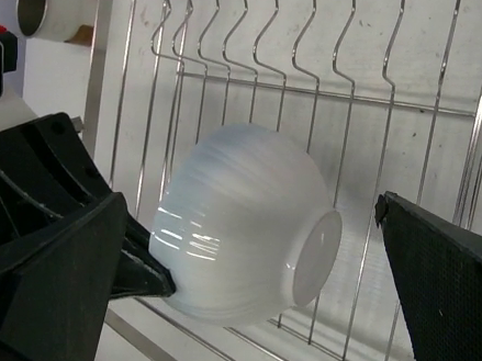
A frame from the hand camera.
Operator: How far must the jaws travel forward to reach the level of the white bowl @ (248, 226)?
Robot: 1.7 cm
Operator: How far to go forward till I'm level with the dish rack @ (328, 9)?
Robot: 22.7 cm
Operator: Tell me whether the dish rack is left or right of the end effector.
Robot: right
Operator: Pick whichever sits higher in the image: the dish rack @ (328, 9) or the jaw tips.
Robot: the dish rack @ (328, 9)
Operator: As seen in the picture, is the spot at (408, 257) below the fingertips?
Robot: yes
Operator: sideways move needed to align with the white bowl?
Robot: 0.1 cm to the left
